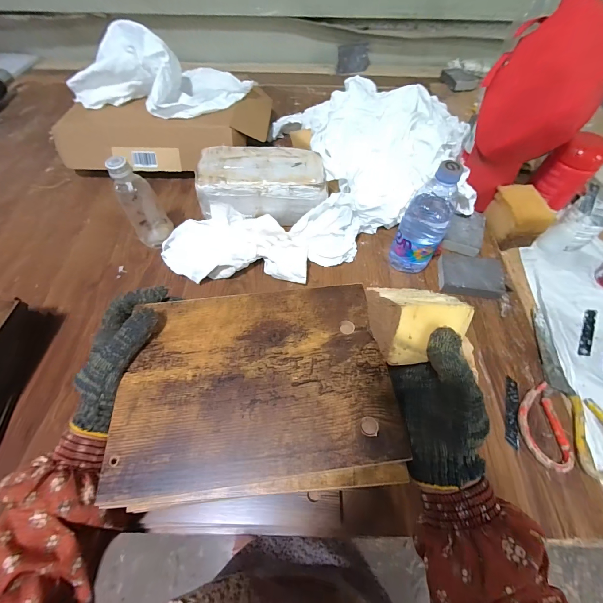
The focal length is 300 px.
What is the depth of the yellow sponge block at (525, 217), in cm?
55.9
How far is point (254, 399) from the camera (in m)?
0.279
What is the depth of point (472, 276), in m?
0.508
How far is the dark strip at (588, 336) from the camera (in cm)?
48.2
